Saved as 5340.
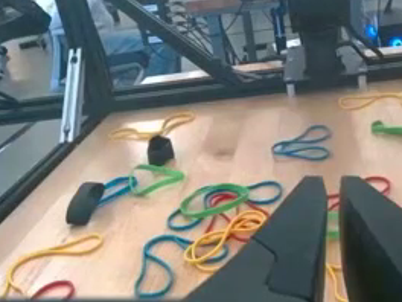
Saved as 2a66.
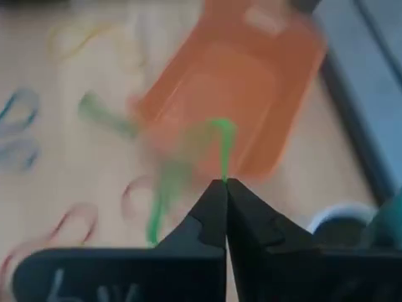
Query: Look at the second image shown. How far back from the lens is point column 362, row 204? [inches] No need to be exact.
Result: 13 in
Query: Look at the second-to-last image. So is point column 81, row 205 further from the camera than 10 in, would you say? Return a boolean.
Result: True
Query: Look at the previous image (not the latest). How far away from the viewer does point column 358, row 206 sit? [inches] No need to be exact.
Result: 3 in
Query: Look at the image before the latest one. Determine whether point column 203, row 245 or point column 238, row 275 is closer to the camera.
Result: Point column 238, row 275
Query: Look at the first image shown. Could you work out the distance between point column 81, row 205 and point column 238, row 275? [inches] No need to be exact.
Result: 18 in
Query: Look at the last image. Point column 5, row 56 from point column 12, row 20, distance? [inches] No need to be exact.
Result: 2 in
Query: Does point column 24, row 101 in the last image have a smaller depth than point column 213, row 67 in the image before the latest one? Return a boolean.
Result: True
